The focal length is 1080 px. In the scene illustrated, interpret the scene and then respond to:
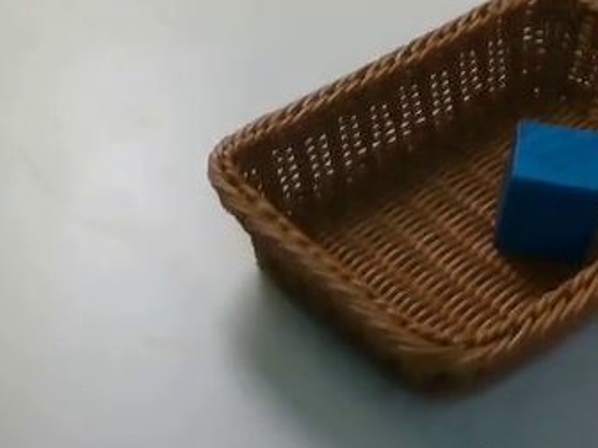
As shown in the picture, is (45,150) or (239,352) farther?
(45,150)

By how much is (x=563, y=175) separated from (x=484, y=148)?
0.341ft

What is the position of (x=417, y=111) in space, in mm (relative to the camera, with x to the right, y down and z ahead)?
(70, -66, 661)

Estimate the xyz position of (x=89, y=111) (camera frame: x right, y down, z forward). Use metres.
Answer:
(-0.134, -0.072, 0.697)

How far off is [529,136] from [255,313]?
6.87 inches

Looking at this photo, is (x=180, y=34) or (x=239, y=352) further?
(x=180, y=34)

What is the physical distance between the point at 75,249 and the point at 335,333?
0.510ft

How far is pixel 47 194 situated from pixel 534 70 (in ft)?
1.041

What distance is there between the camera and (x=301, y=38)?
30.29 inches

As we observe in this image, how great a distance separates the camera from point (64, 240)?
61.0cm

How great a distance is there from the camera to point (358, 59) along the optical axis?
2.472 feet

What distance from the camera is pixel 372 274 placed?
1.944 ft

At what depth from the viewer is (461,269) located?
1.967ft

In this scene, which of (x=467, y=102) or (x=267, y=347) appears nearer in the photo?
(x=267, y=347)

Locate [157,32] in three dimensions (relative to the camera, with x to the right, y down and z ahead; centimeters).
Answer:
(-9.8, -13.2, 76.3)

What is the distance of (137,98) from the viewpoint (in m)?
0.709

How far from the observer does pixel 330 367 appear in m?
0.558

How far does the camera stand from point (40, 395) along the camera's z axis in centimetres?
53.0

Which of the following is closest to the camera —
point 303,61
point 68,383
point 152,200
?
point 68,383

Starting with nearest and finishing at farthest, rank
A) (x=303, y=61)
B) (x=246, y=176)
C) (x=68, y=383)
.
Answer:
(x=68, y=383) < (x=246, y=176) < (x=303, y=61)

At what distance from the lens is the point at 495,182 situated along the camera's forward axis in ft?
2.145

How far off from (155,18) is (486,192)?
0.276m

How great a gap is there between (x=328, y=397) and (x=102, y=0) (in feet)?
1.247
